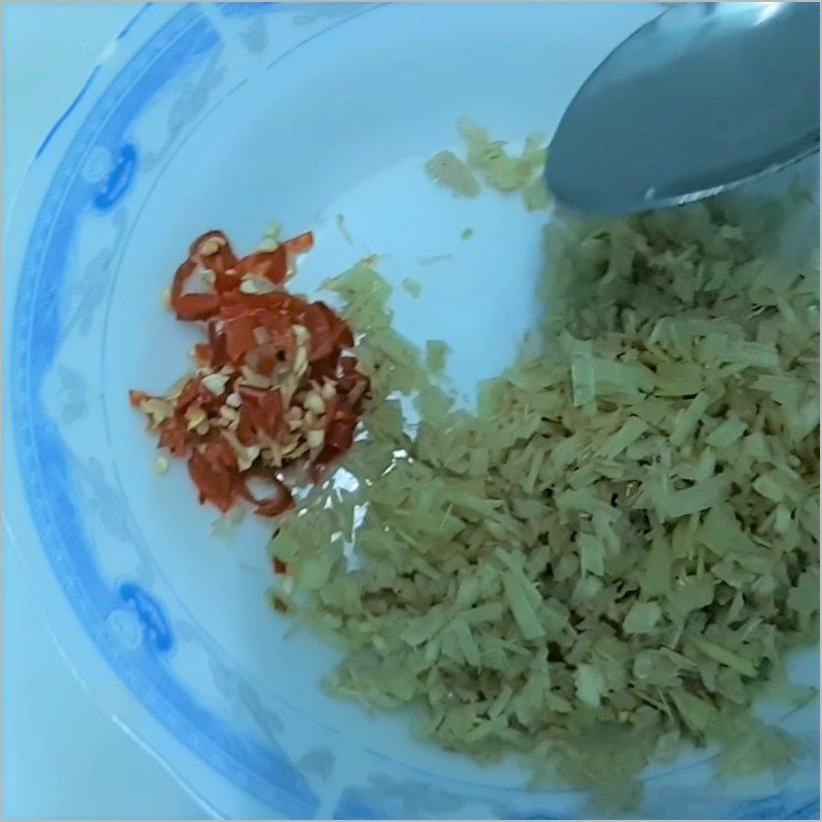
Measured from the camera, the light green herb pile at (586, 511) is 9.3 in away.
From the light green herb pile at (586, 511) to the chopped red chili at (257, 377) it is 2.5 in.
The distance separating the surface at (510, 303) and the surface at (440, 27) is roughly 2.1 in.
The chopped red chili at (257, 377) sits 10.0 in from the camera.
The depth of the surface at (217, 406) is 10.0 in.
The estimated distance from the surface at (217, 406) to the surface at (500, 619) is 2.5 in.
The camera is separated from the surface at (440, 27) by 10.5 in.
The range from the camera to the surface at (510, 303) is 10.6 in.
